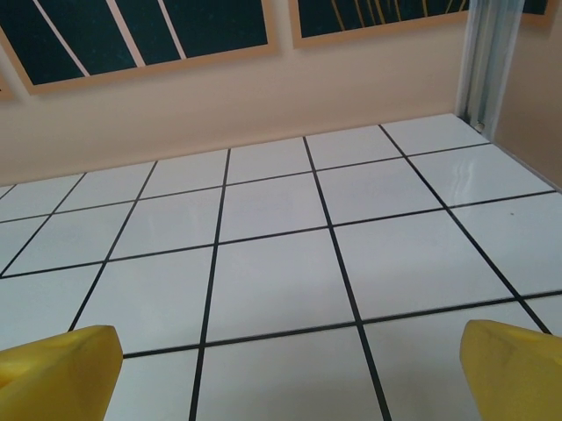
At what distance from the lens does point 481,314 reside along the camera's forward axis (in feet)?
0.686

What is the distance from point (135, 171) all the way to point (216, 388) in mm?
335

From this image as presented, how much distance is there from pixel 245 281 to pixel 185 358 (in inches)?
2.72

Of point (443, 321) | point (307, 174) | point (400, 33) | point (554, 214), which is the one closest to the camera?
point (443, 321)

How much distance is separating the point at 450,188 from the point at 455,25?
25.1 centimetres

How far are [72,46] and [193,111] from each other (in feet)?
0.527

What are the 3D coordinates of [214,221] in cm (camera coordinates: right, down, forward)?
(-6.3, 0.7, 33.0)

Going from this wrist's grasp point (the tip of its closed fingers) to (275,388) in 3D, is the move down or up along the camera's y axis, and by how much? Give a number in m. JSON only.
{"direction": "down", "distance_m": 0.062}

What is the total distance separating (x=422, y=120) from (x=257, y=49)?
0.231 meters

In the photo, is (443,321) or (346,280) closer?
(443,321)

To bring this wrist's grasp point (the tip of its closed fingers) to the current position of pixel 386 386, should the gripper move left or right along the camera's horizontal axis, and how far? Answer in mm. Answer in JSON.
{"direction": "right", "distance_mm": 54}

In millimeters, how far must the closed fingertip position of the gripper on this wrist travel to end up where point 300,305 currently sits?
144

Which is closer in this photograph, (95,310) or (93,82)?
(95,310)

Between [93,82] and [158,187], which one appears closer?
[158,187]

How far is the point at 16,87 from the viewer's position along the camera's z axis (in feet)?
1.452

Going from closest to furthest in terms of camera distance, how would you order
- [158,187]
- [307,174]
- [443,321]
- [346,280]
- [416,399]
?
[416,399] → [443,321] → [346,280] → [307,174] → [158,187]

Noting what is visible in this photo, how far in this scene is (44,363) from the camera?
0.230 ft

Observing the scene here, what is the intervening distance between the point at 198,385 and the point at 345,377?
83 millimetres

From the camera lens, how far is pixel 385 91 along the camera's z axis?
0.468m

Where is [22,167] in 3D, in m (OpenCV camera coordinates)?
(-0.376, -0.069, 0.499)

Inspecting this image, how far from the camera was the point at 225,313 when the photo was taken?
0.780ft

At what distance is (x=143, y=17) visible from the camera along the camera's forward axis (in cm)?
41.0

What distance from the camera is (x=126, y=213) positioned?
366 mm

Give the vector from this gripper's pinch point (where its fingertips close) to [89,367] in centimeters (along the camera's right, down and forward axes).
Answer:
(-4.7, 0.2, -1.2)

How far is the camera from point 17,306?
0.273 metres

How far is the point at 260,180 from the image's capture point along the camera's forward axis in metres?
0.385

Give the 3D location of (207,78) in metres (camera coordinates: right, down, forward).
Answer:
(-0.095, -0.176, 0.449)
